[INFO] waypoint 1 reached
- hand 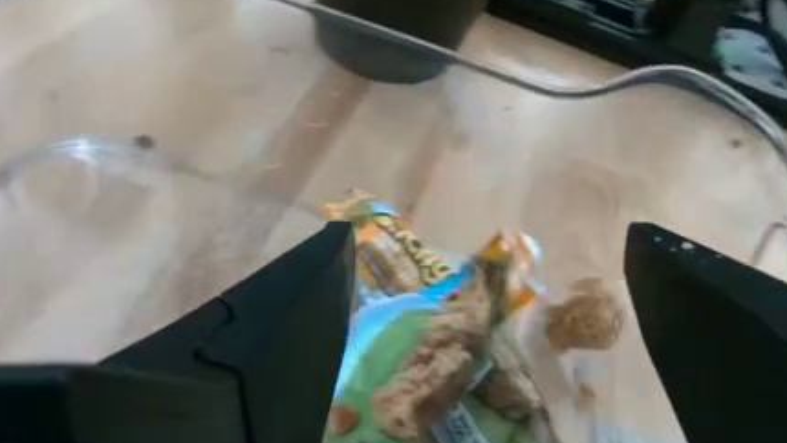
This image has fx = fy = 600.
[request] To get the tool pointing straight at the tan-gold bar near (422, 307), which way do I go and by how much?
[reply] Left 1.4 centimetres and down 4.2 centimetres.
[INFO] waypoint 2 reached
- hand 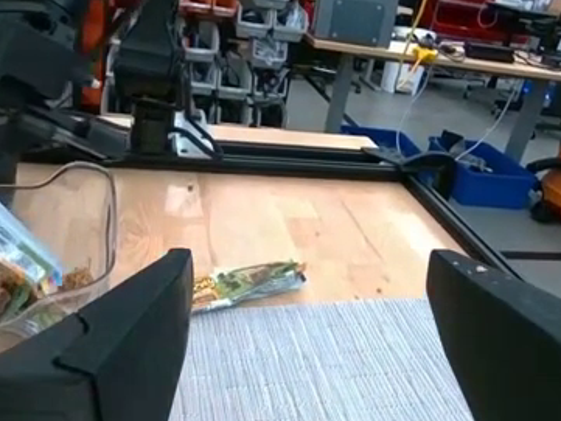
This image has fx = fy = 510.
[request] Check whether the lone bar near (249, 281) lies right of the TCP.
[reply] No.
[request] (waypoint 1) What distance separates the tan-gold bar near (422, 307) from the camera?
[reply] ~16.1 centimetres.
